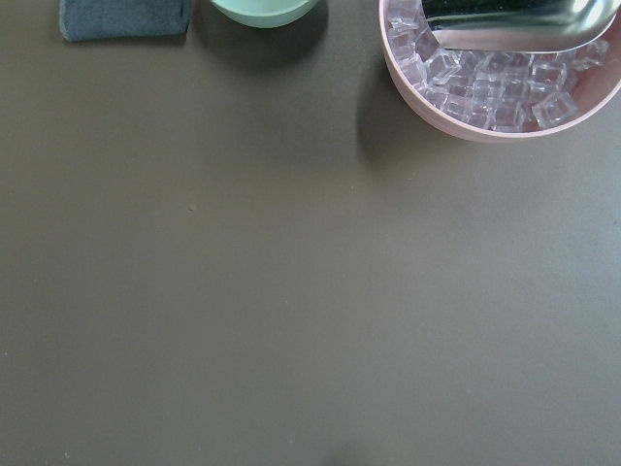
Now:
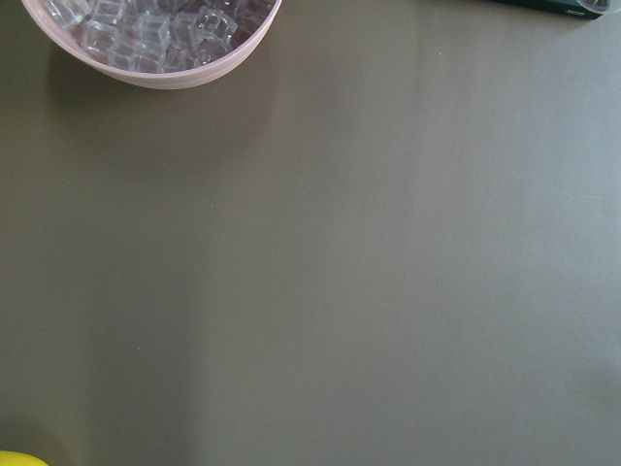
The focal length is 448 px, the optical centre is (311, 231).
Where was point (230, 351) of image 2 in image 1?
[557, 392]
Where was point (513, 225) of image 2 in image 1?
out of view
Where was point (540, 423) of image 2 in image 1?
out of view
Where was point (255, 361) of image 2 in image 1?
[583, 401]
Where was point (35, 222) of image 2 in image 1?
[361, 274]
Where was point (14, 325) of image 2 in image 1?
[352, 372]
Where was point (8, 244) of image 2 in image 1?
[339, 295]
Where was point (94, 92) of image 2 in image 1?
[401, 148]
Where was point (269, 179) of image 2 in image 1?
[576, 217]
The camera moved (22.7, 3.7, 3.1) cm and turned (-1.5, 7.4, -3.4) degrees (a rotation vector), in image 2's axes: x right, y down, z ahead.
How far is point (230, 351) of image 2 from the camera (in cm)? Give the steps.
Same point in image 1: (557, 392)
Lens distortion: small
Corrected for the turn = (557, 392) rotated by (1.5, -7.4, 3.4) degrees = (476, 382)
Shift in x = 476 - 230 = 246 px
Pixels from centre = 476 - 311 = 165 px
Depth = (focal length * move right - pixels from centre * move ahead) / shift = (448 * 22.7 - 165 * 3.1) / 246 = (10169.6 - 511.5) / 246 = 9658.1 / 246 = 39.3 cm
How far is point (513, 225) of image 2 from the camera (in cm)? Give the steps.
Same point in image 1: out of view, so can't triangulate
Depth ≈ 43.1 cm
